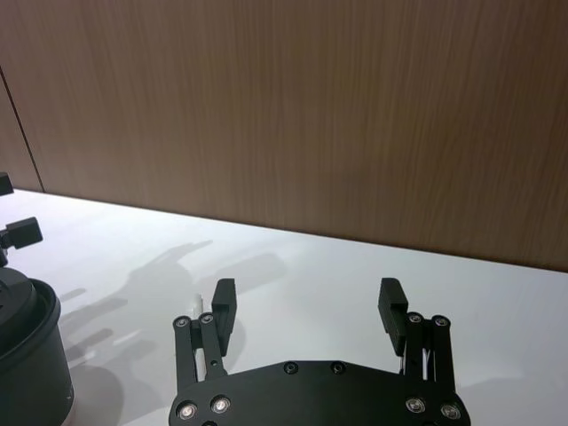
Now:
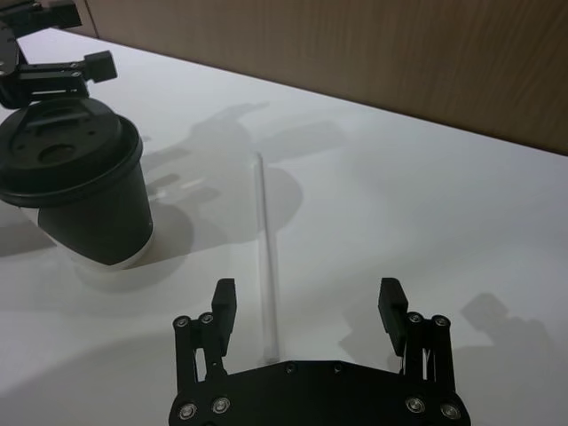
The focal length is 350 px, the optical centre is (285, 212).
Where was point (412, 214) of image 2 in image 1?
[359, 341]
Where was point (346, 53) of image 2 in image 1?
[278, 190]
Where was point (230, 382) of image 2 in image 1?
on the gripper
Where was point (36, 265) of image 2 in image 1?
out of view
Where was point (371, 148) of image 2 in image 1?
[311, 276]
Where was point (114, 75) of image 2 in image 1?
[40, 239]
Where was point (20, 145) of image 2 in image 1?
out of view
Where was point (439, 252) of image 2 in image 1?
hidden
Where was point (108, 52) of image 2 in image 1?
[34, 218]
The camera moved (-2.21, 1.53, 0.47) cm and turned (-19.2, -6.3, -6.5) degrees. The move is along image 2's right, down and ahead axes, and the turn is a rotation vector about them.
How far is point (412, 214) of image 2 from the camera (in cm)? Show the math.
Same point in image 1: (359, 341)
Lens distortion: small
Without the rotation = (359, 341) rotated by (19.2, 6.3, 6.5) degrees = (386, 229)
Parallax in x = 386 - 412 = -26 px
Pixels from centre = 386 - 285 = 101 px
Depth = (focal length * move right - pixels from centre * move ahead) / parallax = (350 * (-2.21) - 101 * 0.47) / (-26) = (-773.5 - 47.47) / (-26) = -820.97 / (-26) = 31.6 cm
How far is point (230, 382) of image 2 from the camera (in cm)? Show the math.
Same point in image 1: it moves with the camera, so can't triangulate
Depth by eye ~ 11.0 cm
